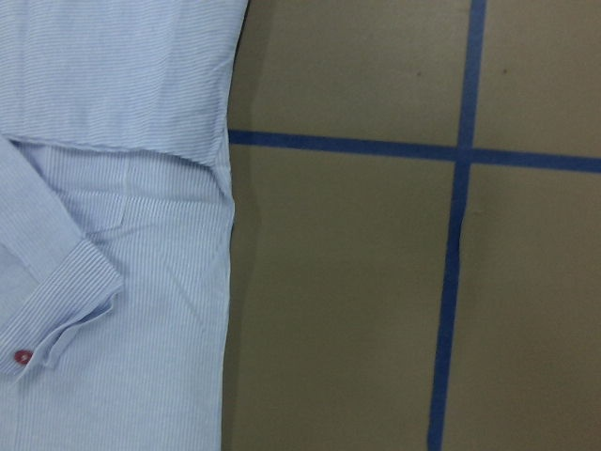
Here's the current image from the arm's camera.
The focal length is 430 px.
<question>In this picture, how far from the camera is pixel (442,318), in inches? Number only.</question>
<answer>11.2</answer>
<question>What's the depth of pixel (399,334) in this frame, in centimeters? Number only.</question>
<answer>28.7</answer>
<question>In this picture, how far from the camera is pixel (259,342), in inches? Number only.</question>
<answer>11.7</answer>
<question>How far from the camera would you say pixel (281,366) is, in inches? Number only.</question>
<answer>11.6</answer>
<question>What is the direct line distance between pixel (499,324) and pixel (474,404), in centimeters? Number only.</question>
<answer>5.4</answer>
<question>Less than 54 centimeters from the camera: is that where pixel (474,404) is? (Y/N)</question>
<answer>Y</answer>
